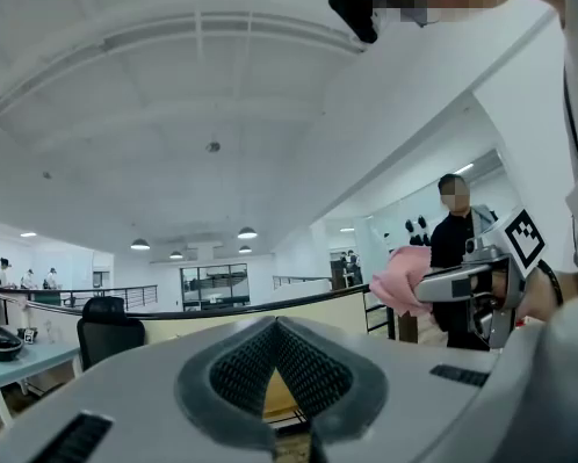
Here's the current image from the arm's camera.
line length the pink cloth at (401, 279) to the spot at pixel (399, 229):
4.5 m
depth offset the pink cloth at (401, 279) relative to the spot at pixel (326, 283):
-2.8 m
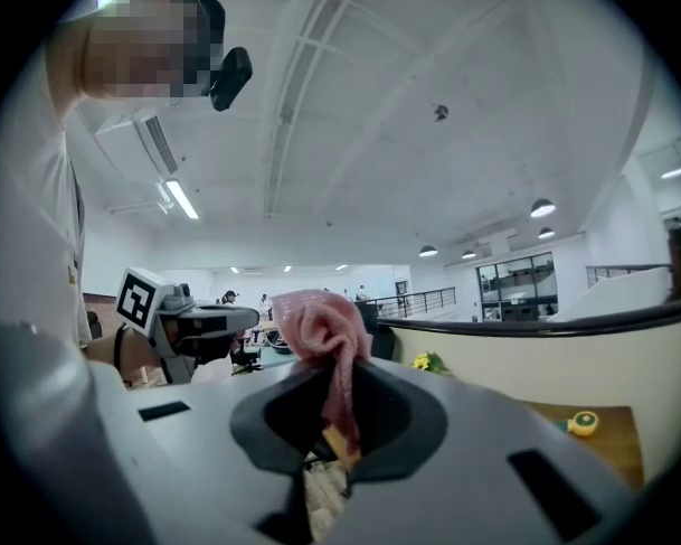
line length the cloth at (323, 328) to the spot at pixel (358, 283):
5.7 m
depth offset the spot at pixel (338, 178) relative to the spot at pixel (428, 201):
-0.8 m
